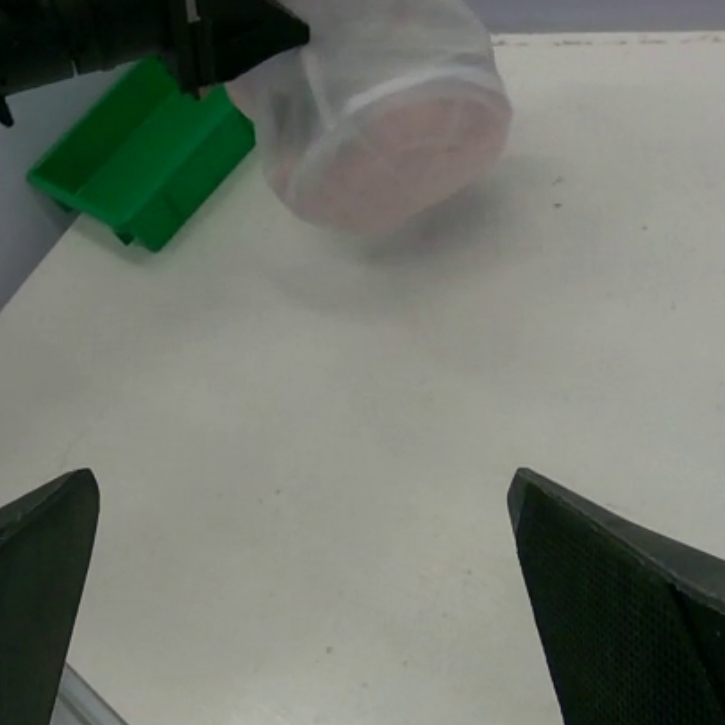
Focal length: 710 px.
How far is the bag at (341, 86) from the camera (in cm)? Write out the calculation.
Actual size: about 16.3 cm
Opposite edges: (258, 135), (472, 12)
Size in pixels = sqrt((472 - 258)^2 + (135 - 12)^2) = 247 px
Depth = focal length * actual size / size in pixels = 710 * 16.3 / 247 = 46.9 cm
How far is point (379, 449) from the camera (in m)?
0.50
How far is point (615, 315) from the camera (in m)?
0.48
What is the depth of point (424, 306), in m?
0.55
